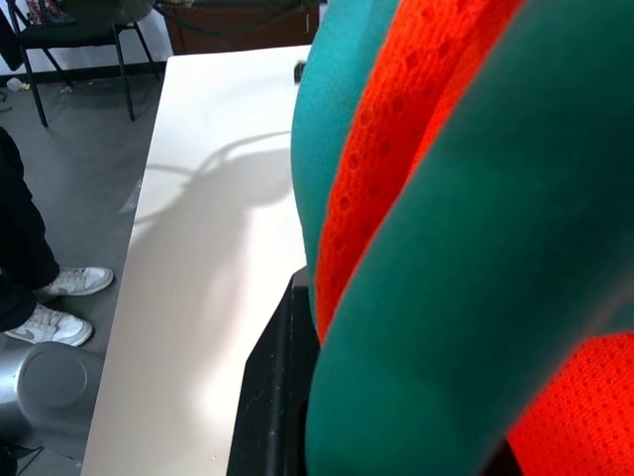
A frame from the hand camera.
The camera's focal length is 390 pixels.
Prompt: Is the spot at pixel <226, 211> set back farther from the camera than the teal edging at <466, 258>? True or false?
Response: True

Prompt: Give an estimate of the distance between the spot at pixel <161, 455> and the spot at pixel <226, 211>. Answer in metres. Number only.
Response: 0.206

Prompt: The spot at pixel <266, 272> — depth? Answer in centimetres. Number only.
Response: 31.1

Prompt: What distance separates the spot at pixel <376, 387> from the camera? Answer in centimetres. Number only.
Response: 5.1

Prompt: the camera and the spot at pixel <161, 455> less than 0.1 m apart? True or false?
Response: False

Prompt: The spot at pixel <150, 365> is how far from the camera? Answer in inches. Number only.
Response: 10.3

